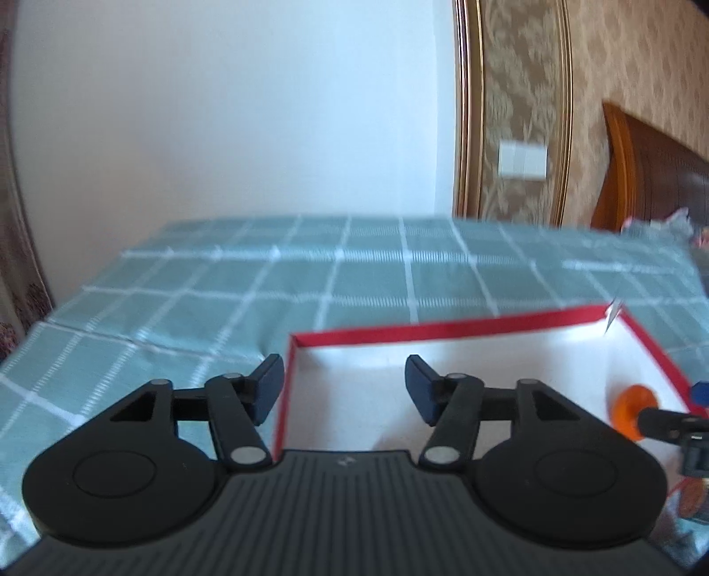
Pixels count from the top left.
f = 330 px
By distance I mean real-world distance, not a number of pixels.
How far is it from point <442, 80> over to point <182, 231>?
68.4 cm
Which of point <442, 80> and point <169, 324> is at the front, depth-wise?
point <169, 324>
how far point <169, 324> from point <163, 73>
65.1 cm
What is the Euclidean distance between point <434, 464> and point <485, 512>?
1.7 cm
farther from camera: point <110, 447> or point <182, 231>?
point <182, 231>
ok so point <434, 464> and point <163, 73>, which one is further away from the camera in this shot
point <163, 73>
